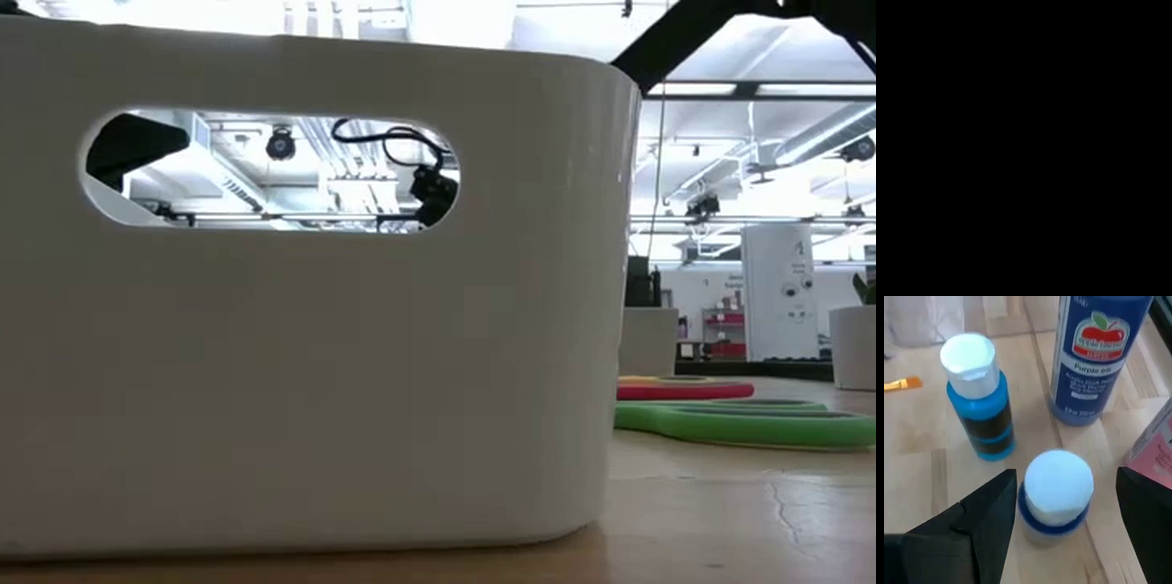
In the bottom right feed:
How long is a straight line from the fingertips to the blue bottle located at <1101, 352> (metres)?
0.079 metres
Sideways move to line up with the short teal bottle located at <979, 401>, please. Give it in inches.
left by 1.9 inches
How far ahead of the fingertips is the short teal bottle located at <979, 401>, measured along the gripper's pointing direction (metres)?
0.043 metres
